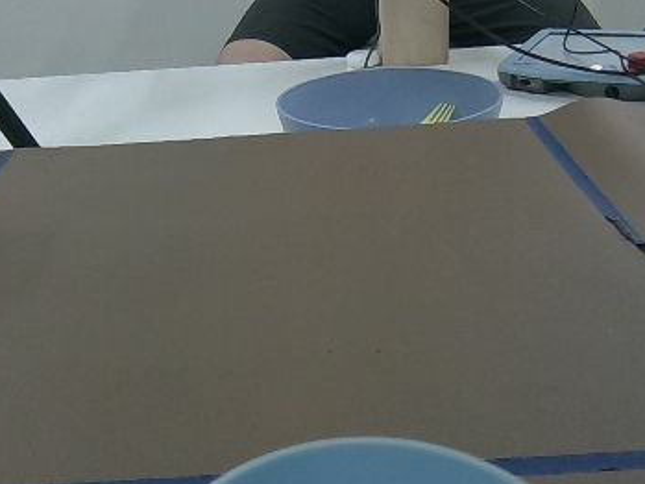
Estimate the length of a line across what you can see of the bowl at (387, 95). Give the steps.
True size ≈ 19.7 cm
Edges: (276, 104), (499, 88)
Apparent size = √((499 − 276)² + (104 − 88)²) = 224 px
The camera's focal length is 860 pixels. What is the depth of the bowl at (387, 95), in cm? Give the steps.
Depth = focal length × true size / apparent size = 860 × 19.7 / 224 = 75.6 cm
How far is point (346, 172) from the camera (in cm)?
57.3
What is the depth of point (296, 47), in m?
1.40
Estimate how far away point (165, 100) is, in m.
1.13
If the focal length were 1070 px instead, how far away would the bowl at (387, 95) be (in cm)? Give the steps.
Depth = focal length × true size / apparent size = 1070 × 19.7 / 224 = 94.1 cm
